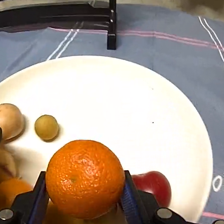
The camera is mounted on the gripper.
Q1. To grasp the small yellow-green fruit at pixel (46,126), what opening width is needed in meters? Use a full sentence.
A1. Side to side, the width of the small yellow-green fruit at pixel (46,126) is about 0.025 meters.

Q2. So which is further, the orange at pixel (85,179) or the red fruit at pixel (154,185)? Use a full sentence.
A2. Between the orange at pixel (85,179) and the red fruit at pixel (154,185), the greater distance from the camera belongs to the red fruit.

